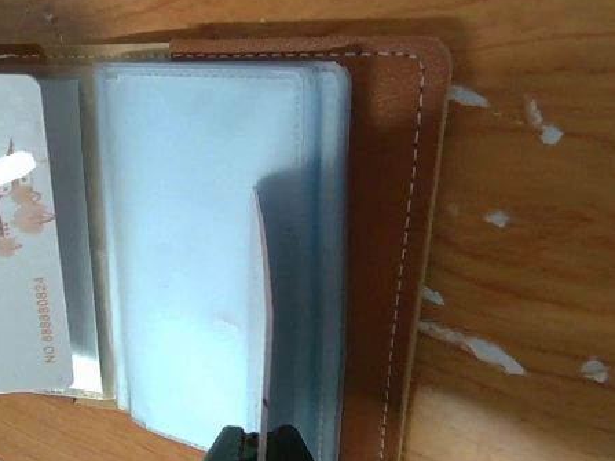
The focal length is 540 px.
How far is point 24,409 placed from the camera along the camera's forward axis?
7.71 inches

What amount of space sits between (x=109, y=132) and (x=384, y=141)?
6.7 centimetres

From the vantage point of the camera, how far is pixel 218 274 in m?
0.120

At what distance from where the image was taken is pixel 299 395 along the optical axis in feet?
0.374

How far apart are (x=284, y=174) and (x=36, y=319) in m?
0.079

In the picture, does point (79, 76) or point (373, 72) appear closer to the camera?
point (373, 72)

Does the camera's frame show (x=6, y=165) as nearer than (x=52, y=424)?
Yes

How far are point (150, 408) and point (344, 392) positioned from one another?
60 mm

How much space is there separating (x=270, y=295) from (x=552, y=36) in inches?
2.46

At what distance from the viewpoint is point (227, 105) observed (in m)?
0.108

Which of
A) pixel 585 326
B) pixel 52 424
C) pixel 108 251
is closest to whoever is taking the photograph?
pixel 585 326

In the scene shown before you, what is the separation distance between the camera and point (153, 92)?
11.6 cm

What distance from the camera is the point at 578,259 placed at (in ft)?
0.296

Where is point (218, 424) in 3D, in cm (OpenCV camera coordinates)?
(-2.3, 4.9, 13.3)

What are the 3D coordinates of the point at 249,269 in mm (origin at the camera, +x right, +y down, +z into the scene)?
(-13, 8, 115)

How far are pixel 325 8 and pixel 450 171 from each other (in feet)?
0.123

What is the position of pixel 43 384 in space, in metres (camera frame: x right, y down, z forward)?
(-0.073, 0.042, 0.139)

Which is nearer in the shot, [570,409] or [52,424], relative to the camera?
[570,409]

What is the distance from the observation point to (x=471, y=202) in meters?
0.097

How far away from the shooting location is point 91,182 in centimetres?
13.6

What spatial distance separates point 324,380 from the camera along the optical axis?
113 millimetres

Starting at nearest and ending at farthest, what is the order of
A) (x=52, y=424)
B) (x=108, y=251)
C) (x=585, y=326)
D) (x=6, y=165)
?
(x=585, y=326), (x=6, y=165), (x=108, y=251), (x=52, y=424)

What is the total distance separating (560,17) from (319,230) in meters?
0.051
